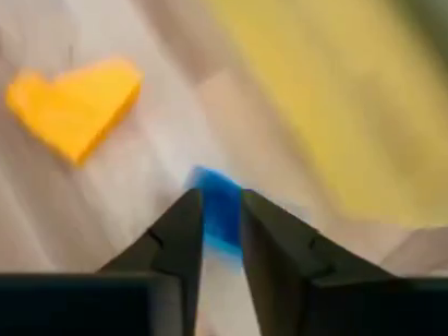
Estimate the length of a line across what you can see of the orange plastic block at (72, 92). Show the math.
True size ≈ 5.4 cm
Opposite edges: (36, 134), (99, 63)
Size in the image = √((99 − 36)² + (134 − 63)²) = 95 px
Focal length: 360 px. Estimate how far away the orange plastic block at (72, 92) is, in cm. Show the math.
Depth = focal length × true size / size in the image = 360 × 5.4 / 95 = 20.5 cm
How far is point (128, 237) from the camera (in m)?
0.218
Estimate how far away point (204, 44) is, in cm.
26.3
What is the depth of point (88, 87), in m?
0.202
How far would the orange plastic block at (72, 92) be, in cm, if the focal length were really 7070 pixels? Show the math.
Depth = focal length × true size / size in the image = 7070 × 5.4 / 95 = 401.9 cm
